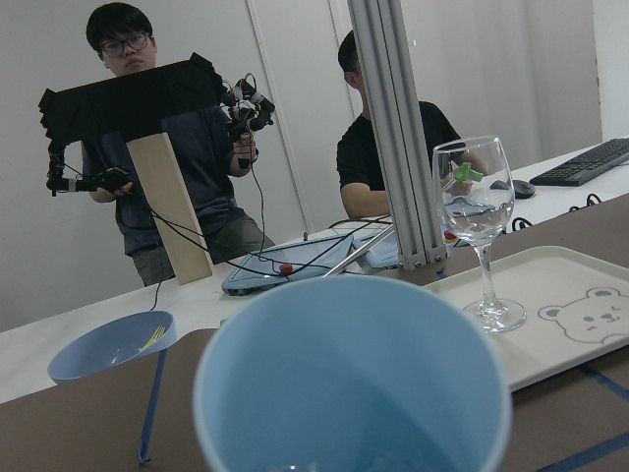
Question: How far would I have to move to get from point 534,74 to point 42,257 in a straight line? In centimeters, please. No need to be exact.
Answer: 273 centimeters

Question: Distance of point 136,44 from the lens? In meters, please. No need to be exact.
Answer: 1.48 meters

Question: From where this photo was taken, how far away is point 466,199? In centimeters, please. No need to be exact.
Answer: 44 centimeters

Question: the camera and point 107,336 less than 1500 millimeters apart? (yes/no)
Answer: Yes

